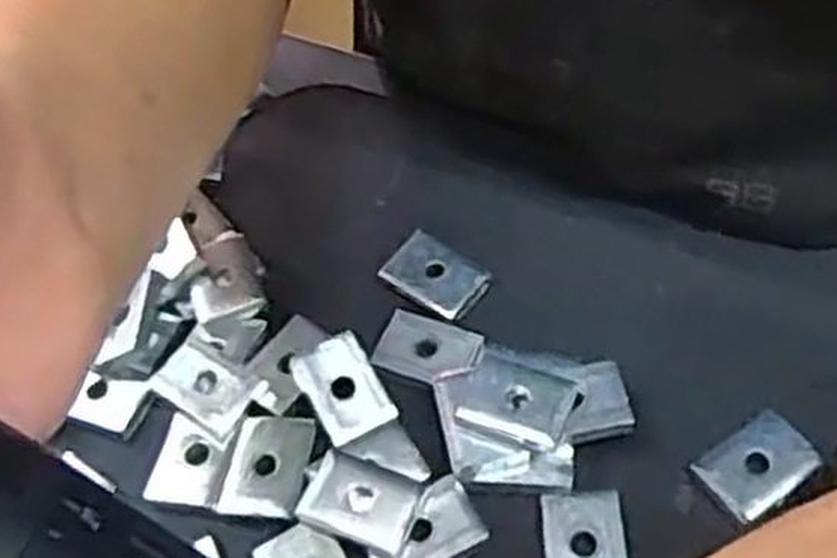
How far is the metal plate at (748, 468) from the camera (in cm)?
27.4
